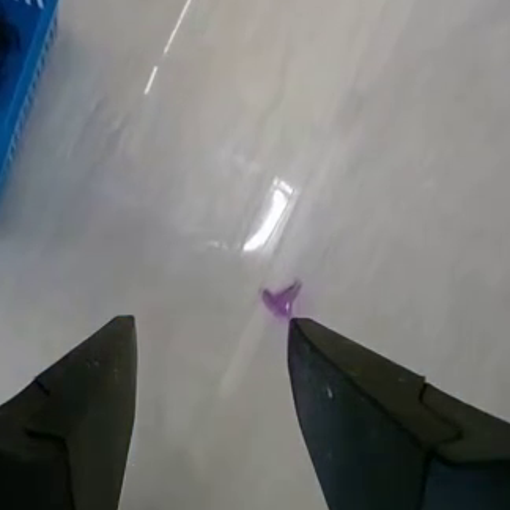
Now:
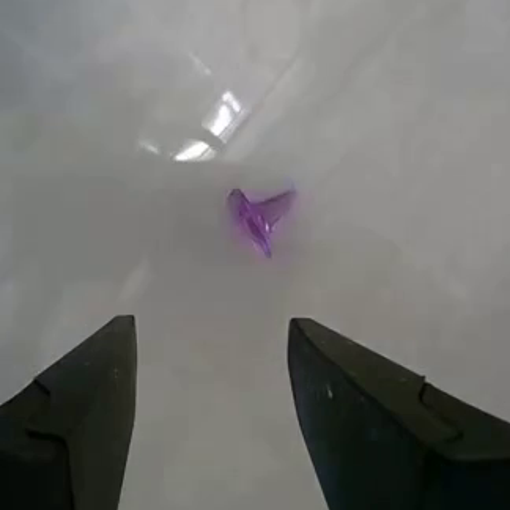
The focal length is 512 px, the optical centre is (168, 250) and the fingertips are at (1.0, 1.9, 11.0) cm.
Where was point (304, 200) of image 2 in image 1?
[308, 286]
